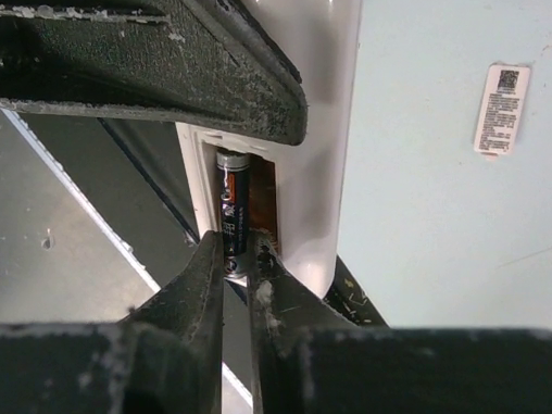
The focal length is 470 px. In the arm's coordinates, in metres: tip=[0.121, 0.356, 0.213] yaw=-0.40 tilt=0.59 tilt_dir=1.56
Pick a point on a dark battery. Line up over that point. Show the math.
Dark battery: pixel (233, 162)
Spot straight below the gripper: (306, 114)
Gap right in the image ≈ 0.001 m
Gap up in the image ≈ 0.029 m (measured in the arm's xy plane; from this camera angle, the point appears below the landing spot)
Image right, in the arm's axes = (cos(yaw), sin(yaw)) = (cos(-0.40), sin(-0.40)) = (0.921, -0.389)
Image up, in the arm's axes = (-sin(yaw), cos(yaw)) = (0.389, 0.921)
Move = gap right * image right + gap up * image up = 0.001 * (0.921, -0.389) + 0.029 * (0.389, 0.921) = (0.012, 0.026) m
Target = tip + move = (0.121, 0.356) + (0.012, 0.026) = (0.133, 0.382) m
Distance to move = sqrt(0.012^2 + 0.026^2) = 0.029 m
Lined up before moving (within 0.02 m)? 0.029 >= 0.02, so no
